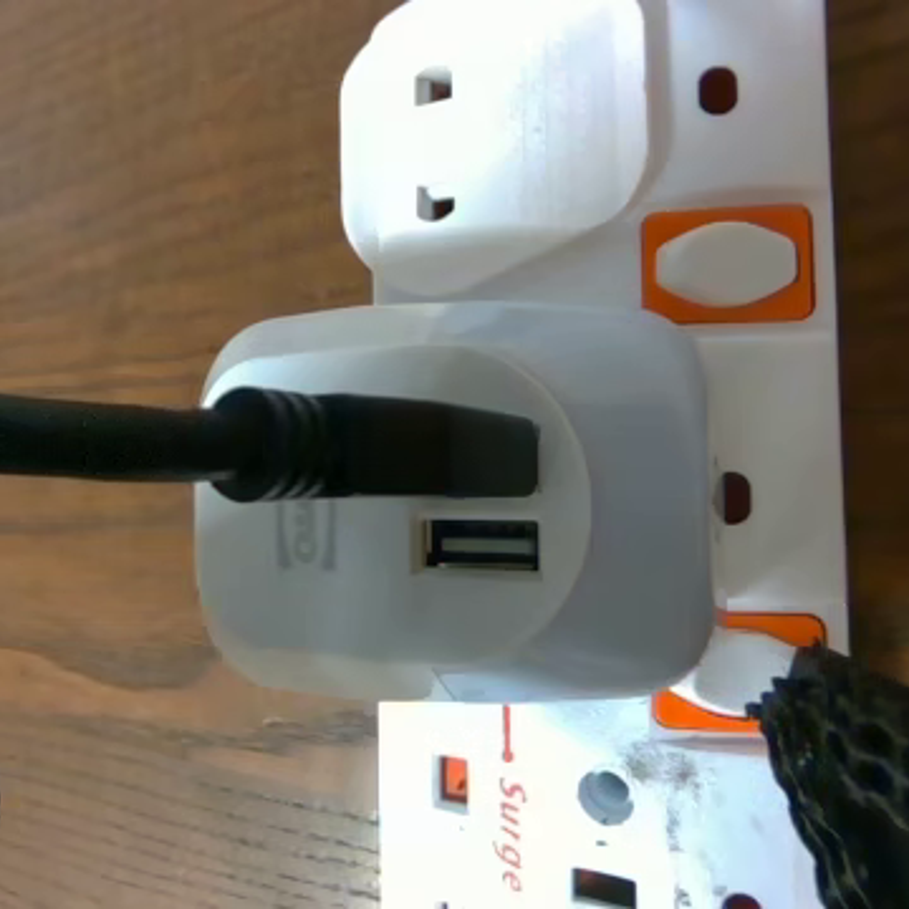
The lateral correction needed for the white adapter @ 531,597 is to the right.
